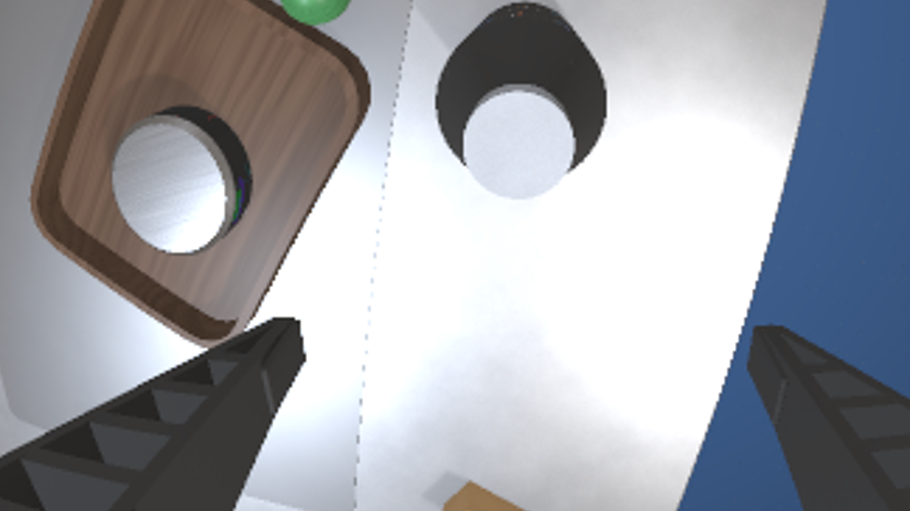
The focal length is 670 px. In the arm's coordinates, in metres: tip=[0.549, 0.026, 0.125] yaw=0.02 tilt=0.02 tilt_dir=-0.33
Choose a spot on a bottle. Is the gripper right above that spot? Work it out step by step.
Bottle: pixel (521, 122)
Going straight down, the gripper lands at: (527, 180)
Error right in the image: about -0.001 m
Error up in the image: about 0.031 m
Image right, in the arm's axes = (cos(yaw), sin(yaw)) = (cos(0.02), sin(0.02)) = (1.000, 0.020)
Image up, in the arm's axes = (-sin(yaw), cos(yaw)) = (-0.020, 1.000)
Move = error right * image right + error up * image up = -0.001 * (1.000, 0.020) + 0.031 * (-0.020, 1.000) = (-0.002, 0.031) m
Goal = tip + move = (0.549, 0.026) + (-0.002, 0.031) = (0.547, 0.057) m
Distance to move = sqrt((-0.002)^2 + 0.031^2) = 0.031 m
Lined up (within 0.02 m)? 0.031 >= 0.02, so no
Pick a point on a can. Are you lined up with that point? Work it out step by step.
Can: pixel (181, 181)
Going straight down, the gripper lands at: (527, 180)
Error right in the image: about -0.194 m
Error up in the image: about -0.033 m
Image right, in the arm's axes = (cos(yaw), sin(yaw)) = (cos(0.02), sin(0.02)) = (1.000, 0.020)
Image up, in the arm's axes = (-sin(yaw), cos(yaw)) = (-0.020, 1.000)
Move = error right * image right + error up * image up = -0.194 * (1.000, 0.020) + (-0.033) * (-0.020, 1.000) = (-0.193, -0.037) m
Goal = tip + move = (0.549, 0.026) + (-0.193, -0.037) = (0.356, -0.011) m
Distance to move = sqrt((-0.193)^2 + (-0.037)^2) = 0.197 m
Lined up (within 0.02 m)? 0.197 >= 0.02, so no
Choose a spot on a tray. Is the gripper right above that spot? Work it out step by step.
Tray: pixel (220, 74)
Going straight down, the gripper lands at: (527, 180)
Error right in the image: about -0.178 m
Error up in the image: about 0.021 m
Image right, in the arm's axes = (cos(yaw), sin(yaw)) = (cos(0.02), sin(0.02)) = (1.000, 0.020)
Image up, in the arm's axes = (-sin(yaw), cos(yaw)) = (-0.020, 1.000)
Move = error right * image right + error up * image up = -0.178 * (1.000, 0.020) + 0.021 * (-0.020, 1.000) = (-0.178, 0.017) m
Goal = tip + move = (0.549, 0.026) + (-0.178, 0.017) = (0.371, 0.043) m
Distance to move = sqrt((-0.178)^2 + 0.017^2) = 0.179 m
Lined up (within 0.02 m)? 0.179 >= 0.02, so no
